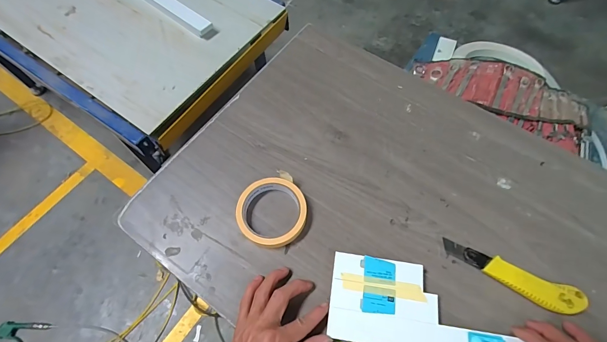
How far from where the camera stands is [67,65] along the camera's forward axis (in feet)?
3.33

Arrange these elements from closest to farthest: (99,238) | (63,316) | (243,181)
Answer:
1. (243,181)
2. (63,316)
3. (99,238)

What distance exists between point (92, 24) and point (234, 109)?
2.861 feet

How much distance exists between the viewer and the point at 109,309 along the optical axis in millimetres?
1255

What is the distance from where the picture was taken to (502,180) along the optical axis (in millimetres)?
489

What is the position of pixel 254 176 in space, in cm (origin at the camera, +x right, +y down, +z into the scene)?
(-7.3, 0.8, 48.6)

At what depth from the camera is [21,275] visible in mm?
1354

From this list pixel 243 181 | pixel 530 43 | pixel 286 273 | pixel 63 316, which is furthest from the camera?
pixel 530 43

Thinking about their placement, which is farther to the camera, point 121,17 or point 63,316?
point 63,316

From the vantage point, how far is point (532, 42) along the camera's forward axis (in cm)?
185.6

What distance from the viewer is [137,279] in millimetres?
1295

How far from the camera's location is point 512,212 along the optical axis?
47.1 centimetres

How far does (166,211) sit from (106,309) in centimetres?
107.5

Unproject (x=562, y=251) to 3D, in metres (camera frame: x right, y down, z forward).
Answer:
(0.354, 0.110, 0.441)

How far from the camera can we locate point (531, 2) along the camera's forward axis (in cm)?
194.0

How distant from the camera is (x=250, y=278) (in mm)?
428

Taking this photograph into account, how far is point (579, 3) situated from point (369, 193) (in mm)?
2296

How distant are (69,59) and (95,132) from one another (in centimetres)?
69.7

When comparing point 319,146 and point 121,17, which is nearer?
point 319,146

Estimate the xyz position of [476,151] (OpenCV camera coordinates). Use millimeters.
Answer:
(274, -31, 510)

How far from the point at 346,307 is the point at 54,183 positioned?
5.507 ft

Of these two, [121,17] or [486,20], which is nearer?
[121,17]

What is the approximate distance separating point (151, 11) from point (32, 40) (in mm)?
381
